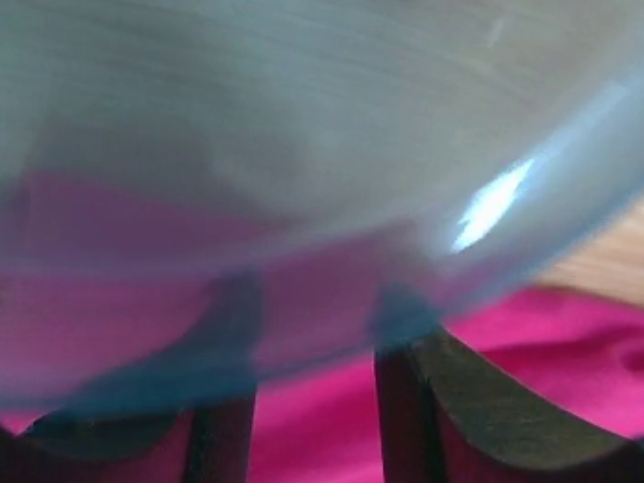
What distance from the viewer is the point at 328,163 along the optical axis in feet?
0.553

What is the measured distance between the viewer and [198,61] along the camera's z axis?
0.143 metres

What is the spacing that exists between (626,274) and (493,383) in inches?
6.35

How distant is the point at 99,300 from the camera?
6.66 inches

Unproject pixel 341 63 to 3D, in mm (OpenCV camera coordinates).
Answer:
(4, -39, 155)

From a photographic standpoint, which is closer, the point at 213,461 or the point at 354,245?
the point at 213,461

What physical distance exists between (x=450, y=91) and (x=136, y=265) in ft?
0.277

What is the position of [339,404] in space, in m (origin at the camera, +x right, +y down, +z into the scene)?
(0.005, 0.048, 0.216)

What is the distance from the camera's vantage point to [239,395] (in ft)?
0.340

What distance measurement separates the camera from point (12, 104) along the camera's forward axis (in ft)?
0.441

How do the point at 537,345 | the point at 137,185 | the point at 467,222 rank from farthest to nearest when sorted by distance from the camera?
the point at 537,345 → the point at 467,222 → the point at 137,185

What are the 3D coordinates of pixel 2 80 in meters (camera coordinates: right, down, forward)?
(-0.059, -0.030, 0.131)

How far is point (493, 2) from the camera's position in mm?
162

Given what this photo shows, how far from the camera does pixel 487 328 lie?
215mm

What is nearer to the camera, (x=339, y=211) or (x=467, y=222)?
(x=339, y=211)

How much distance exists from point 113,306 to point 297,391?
0.203 ft

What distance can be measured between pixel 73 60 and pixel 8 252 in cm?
4.6

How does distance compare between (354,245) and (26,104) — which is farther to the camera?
(354,245)

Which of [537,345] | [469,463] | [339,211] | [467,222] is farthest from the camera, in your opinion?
[537,345]

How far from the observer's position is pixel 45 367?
0.563ft

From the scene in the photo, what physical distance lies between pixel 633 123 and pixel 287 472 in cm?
14.2

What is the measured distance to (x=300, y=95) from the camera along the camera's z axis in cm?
15.6

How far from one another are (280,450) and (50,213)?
0.336ft
